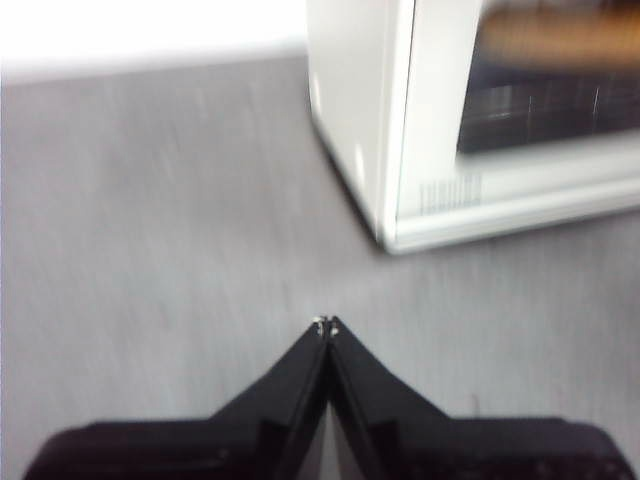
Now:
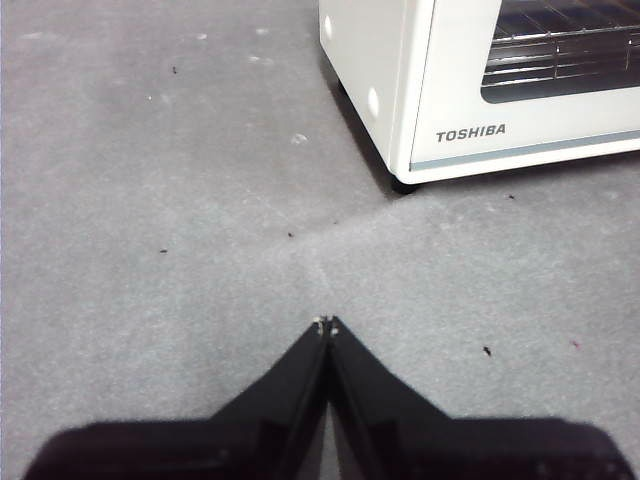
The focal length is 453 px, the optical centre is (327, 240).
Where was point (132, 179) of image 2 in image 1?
[135, 237]
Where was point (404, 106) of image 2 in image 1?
[390, 171]
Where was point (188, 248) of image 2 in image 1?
[187, 301]
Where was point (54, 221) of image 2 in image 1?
[58, 275]
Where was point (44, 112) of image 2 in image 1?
[52, 177]
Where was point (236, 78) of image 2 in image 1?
[235, 150]
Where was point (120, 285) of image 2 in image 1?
[120, 335]
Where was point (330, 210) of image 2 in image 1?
[323, 267]
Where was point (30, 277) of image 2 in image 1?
[32, 327]
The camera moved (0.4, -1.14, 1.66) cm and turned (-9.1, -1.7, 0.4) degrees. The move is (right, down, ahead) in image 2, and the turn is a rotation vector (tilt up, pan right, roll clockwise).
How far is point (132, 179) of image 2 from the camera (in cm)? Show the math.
In image 1: (135, 237)
Lens distortion: small
With the camera's turn undone = (135, 237) rotated by (9.1, 1.7, -0.4) degrees = (148, 166)
Parallax in x = 148 - 132 = 16 px
Pixels from centre = 148 - 327 = -179 px
Depth = (focal length · move right - pixels from centre · move ahead) / parallax = (453 · 0.4 - (-179) · 1.66) / 16 = (181.2 - (-297.14)) / 16 = 478.34 / 16 = 29.9 cm
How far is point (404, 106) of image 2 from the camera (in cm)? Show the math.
In image 1: (390, 171)
Lens distortion: small
With the camera's turn undone = (390, 171) rotated by (9.1, 1.7, -0.4) degrees = (406, 94)
Parallax in y = 94 - 106 = -12 px
Pixels from centre = 94 - 240 = -146 px
Depth = (focal length · move down - pixels from centre · move ahead) / parallax = (453 · (-1.14) - (-146) · 1.66) / (-12) = (-516.42 - (-242.36)) / (-12) = -274.06 / (-12) = 22.8 cm
